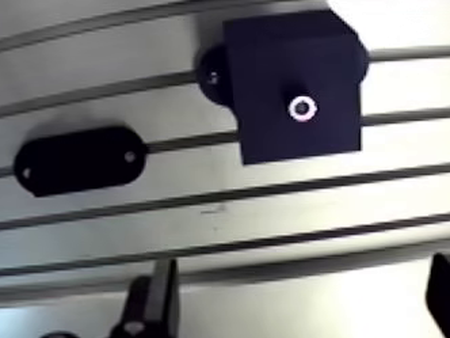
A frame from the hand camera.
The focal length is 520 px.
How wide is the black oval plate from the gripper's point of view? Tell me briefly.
Something like 4.3cm.
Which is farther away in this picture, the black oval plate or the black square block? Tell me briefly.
The black oval plate is more distant.
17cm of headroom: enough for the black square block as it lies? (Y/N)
Y
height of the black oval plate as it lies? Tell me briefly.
It stands 2.4cm high.
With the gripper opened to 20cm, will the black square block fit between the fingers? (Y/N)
Y
